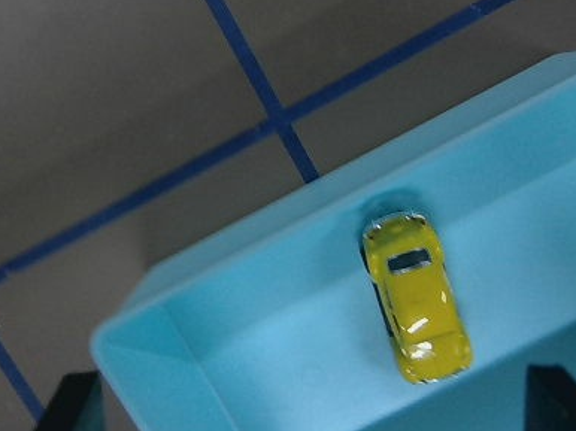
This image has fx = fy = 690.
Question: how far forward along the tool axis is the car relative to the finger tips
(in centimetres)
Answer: 24.7 centimetres.

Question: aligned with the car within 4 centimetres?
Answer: No.

